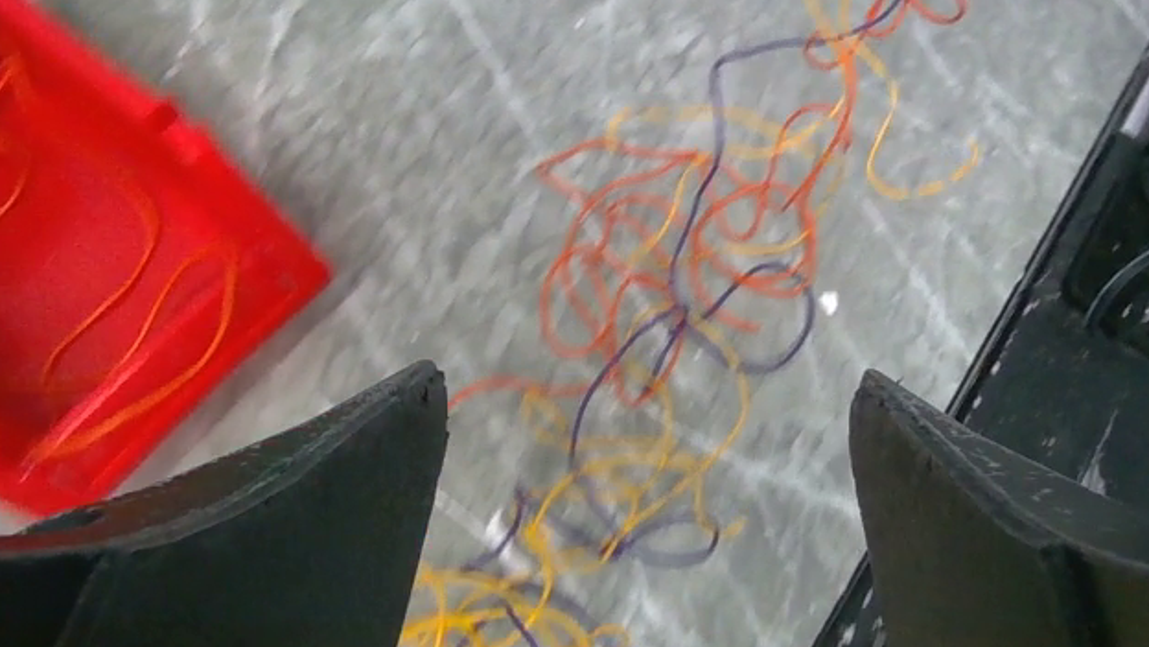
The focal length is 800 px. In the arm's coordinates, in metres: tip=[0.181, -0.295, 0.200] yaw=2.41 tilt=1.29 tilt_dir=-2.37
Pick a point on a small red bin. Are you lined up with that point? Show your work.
Small red bin: pixel (105, 264)
Going straight down, the gripper lands at: (560, 505)
Offset right in the picture ≈ -0.182 m
Offset up in the picture ≈ 0.083 m
Picture right, in the arm's axes = (cos(yaw), sin(yaw)) = (cos(2.41), sin(2.41)) = (-0.744, 0.668)
Picture up, in the arm's axes = (-sin(yaw), cos(yaw)) = (-0.668, -0.744)
Move = offset right × picture right + offset up × picture up = -0.182 × (-0.744, 0.668) + 0.083 × (-0.668, -0.744) = (0.080, -0.183) m
Target = tip + move = (0.181, -0.295) + (0.080, -0.183) = (0.261, -0.478) m
Length of the move = √(0.080² + (-0.183)²) = 0.200 m
Lined up (within 0.02 m)? 0.200 ≥ 0.02, so no
